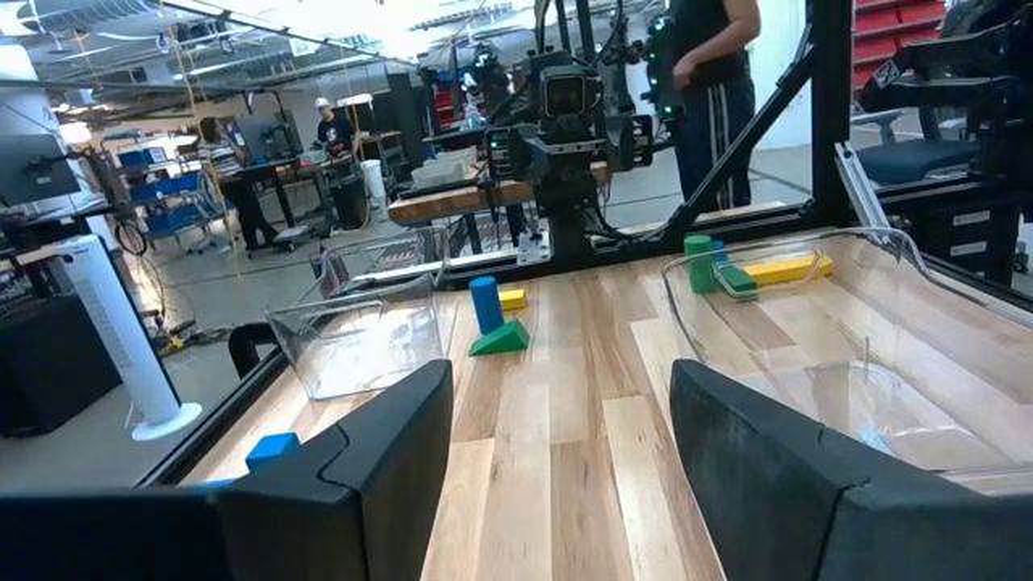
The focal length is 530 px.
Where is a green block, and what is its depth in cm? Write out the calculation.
Position in the image: (507, 339)
Edge pixels: (475, 342), (527, 334)
Size in the image = √((527 - 475)² + (342 - 334)²) = 53 px
True size ≈ 5.8 cm
Distance = focal length × true size / size in the image = 530 × 5.8 / 53 = 58.0 cm
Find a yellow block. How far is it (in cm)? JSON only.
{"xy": [783, 271], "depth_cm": 58.9}
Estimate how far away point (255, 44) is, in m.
4.395
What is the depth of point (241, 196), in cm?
472.4
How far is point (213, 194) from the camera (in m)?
4.648
